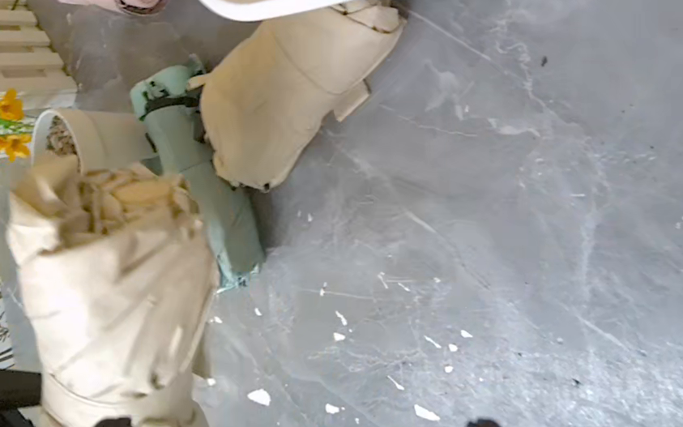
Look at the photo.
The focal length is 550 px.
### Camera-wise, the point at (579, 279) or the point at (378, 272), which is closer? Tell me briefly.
Should be the point at (579, 279).

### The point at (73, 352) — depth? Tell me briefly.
Depth: 20.4 centimetres.

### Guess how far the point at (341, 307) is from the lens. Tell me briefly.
Approximately 38.4 centimetres.

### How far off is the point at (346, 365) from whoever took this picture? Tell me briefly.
39.3 centimetres.

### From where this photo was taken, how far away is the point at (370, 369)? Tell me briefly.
Looks like 37.9 centimetres.

